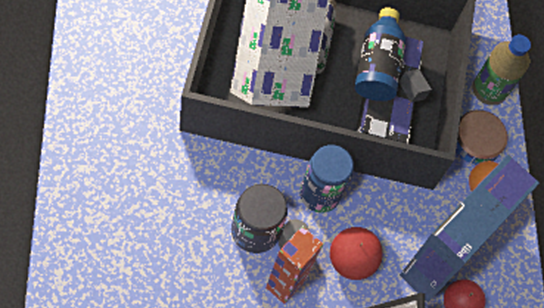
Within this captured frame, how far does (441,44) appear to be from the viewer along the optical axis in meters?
1.61

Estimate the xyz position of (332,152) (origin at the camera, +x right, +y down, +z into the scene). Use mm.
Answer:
(85, -2, 1386)

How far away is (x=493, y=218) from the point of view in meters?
1.29

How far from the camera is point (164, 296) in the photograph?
1.41 metres

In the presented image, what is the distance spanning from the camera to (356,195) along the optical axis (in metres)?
1.50

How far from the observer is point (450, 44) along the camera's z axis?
160.6 centimetres

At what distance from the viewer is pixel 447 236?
1.27m

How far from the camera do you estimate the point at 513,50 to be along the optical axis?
4.770 feet

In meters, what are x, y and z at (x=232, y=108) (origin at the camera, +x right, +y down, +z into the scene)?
(-0.056, -0.065, 1.399)

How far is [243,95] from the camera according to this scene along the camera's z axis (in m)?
1.42

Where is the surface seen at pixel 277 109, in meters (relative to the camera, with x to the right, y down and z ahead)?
(0.009, -0.069, 1.535)

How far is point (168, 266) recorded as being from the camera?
1.42 metres
